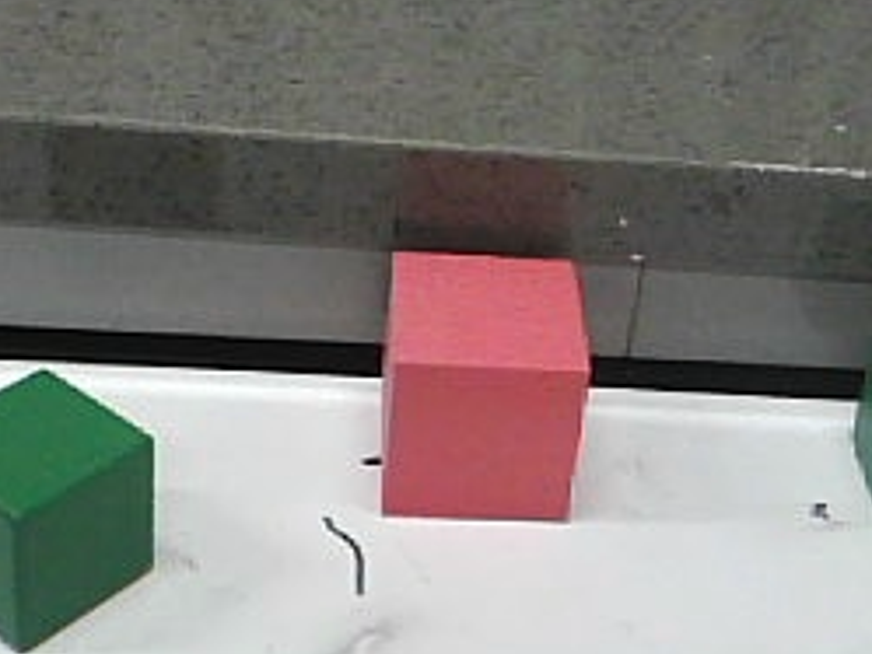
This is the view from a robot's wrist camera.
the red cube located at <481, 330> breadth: 2.4 in
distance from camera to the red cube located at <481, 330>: 20.5 in
